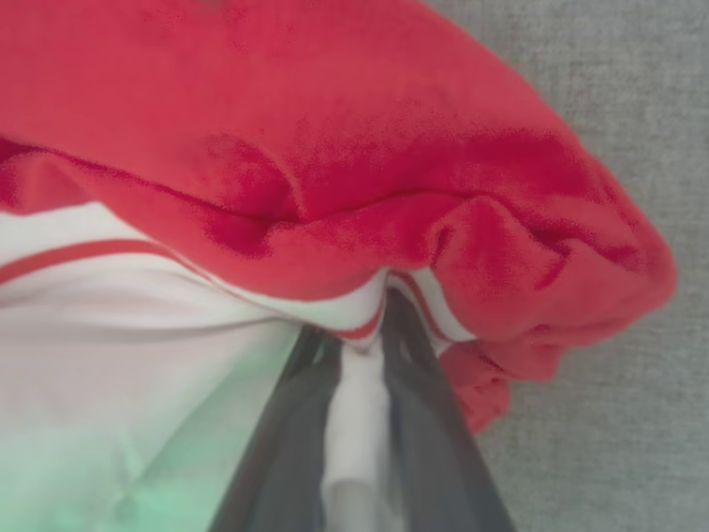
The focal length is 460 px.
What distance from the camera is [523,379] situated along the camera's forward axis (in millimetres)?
101

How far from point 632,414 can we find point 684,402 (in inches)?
0.45

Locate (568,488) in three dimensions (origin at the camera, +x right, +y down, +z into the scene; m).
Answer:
(0.052, 0.054, 0.106)

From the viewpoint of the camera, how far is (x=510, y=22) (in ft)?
0.307

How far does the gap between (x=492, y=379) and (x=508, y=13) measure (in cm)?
7.9

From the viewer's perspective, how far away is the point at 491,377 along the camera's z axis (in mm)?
99

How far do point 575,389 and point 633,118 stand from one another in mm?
60

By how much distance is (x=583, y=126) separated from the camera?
9.3cm

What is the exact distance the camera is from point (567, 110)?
0.093m

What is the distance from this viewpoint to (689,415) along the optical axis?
97 mm

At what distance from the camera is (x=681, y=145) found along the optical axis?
8.9 centimetres

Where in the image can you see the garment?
(253, 89)

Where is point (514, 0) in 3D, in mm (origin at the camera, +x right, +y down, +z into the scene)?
(33, -55, 93)

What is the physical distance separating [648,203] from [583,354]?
1.40 inches

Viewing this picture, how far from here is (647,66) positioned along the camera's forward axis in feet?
0.291
